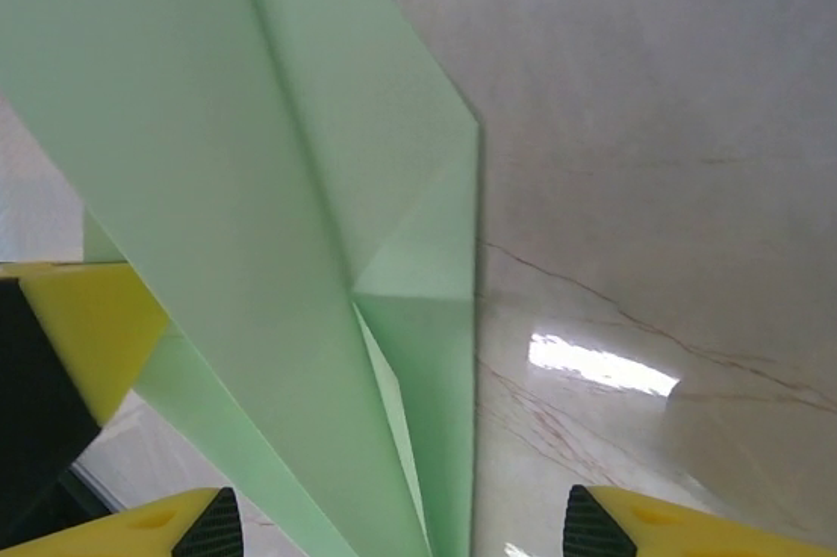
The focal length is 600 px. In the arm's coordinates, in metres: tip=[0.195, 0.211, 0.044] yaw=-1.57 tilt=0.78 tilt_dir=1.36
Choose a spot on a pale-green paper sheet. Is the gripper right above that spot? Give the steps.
Pale-green paper sheet: at (239, 105)
Going straight down, the gripper lands at: (530, 426)
Gap right in the image ≈ -0.078 m
Gap up in the image ≈ 0.062 m
Image right, in the arm's axes = (cos(yaw), sin(yaw)) = (cos(-1.57), sin(-1.57)) = (0.001, -1.000)
Image up, in the arm's axes = (-sin(yaw), cos(yaw)) = (1.000, 0.001)
Move = gap right × image right + gap up × image up = -0.078 × (0.001, -1.000) + 0.062 × (1.000, 0.001) = (0.062, 0.078) m
New position = tip + move = (0.195, 0.211) + (0.062, 0.078) = (0.257, 0.289) m
Distance to move = √(0.062² + 0.078²) = 0.100 m
Lined up (within 0.02 m)? 0.100 ≥ 0.02, so no
